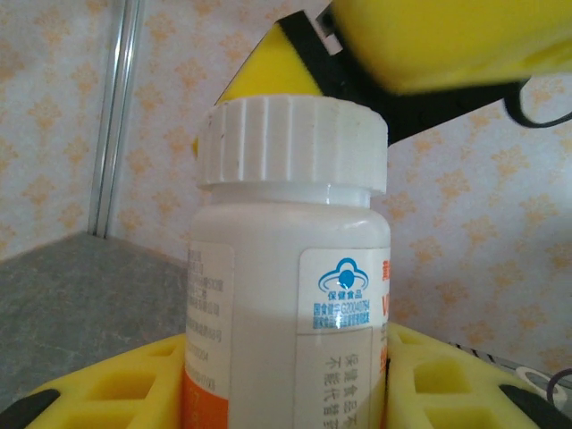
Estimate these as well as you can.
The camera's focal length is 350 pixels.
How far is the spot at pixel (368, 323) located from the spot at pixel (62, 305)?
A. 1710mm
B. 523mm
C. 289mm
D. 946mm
B.
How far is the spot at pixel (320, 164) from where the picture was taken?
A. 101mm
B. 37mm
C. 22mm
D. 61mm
D.
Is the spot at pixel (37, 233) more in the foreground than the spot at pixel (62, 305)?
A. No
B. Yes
A.
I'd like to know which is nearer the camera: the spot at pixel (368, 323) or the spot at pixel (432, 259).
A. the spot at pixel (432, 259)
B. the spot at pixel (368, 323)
B.
